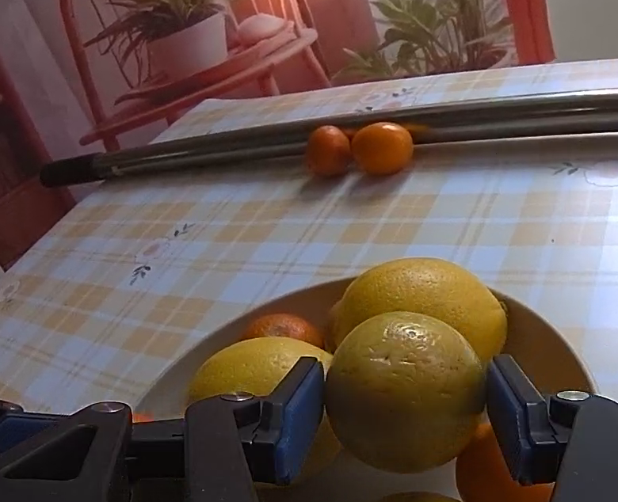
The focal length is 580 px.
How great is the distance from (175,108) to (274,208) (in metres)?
0.69

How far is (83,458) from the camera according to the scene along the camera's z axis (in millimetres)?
87

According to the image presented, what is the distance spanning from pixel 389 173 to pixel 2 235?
915 mm

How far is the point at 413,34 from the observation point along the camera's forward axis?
3.529ft

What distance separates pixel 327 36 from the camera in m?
1.04

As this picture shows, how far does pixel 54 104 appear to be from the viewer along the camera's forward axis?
0.97 metres

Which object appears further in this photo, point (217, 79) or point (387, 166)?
point (217, 79)

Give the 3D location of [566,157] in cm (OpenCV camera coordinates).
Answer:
(15.6, -5.8, 33.4)

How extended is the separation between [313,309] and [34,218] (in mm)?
933

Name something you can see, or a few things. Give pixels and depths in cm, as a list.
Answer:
- yellow-green orange [404, 390]: 12.8 cm

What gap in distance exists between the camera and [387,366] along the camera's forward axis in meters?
0.13

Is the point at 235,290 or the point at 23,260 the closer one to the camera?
the point at 235,290

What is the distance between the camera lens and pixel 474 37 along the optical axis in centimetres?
110.1

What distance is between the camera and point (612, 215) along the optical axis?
0.28 meters

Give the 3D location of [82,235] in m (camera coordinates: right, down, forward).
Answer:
(-0.212, -0.013, 0.523)

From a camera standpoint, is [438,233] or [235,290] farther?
[235,290]

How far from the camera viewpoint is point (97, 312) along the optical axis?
0.40m

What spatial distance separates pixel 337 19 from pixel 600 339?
939mm
